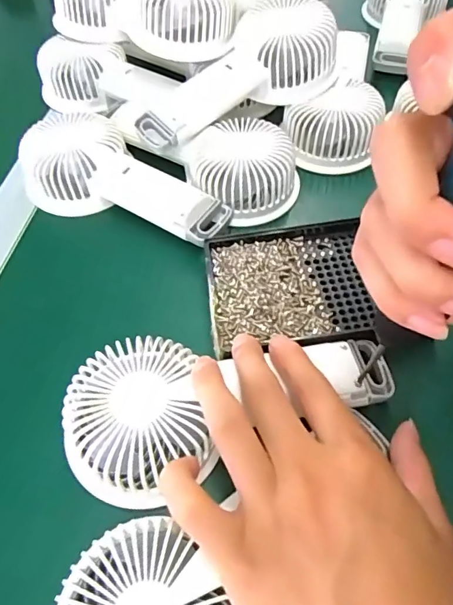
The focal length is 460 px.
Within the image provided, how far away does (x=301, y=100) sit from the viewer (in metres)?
0.376

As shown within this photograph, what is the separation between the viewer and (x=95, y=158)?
0.349m

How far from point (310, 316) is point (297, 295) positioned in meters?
0.017

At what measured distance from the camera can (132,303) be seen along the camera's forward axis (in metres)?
0.333

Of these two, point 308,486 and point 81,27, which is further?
point 81,27

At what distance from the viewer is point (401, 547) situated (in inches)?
6.87

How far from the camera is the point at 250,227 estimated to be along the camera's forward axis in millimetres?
356

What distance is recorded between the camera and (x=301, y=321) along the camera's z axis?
28.8 cm

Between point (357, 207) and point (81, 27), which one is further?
point (81, 27)

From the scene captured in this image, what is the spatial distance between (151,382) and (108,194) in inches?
6.81

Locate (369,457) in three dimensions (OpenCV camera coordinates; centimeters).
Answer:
(6.0, 6.5, 19.5)

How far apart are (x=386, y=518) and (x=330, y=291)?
15.6 centimetres

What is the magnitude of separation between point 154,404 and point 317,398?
0.082m

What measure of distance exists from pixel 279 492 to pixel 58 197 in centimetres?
28.0

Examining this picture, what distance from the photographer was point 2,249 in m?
0.367

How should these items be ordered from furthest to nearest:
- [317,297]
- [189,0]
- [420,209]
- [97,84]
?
[97,84] → [189,0] → [317,297] → [420,209]

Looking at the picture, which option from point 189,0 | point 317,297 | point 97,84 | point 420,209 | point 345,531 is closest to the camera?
point 420,209

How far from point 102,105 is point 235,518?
0.388m

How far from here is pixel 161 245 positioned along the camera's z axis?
0.339m

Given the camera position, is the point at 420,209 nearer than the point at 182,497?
Yes

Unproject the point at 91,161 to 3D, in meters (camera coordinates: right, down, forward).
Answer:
(-0.101, -0.106, 0.349)

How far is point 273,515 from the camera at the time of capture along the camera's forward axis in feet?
0.615

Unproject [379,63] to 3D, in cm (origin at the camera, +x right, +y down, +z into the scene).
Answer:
(14.4, -22.5, 43.9)
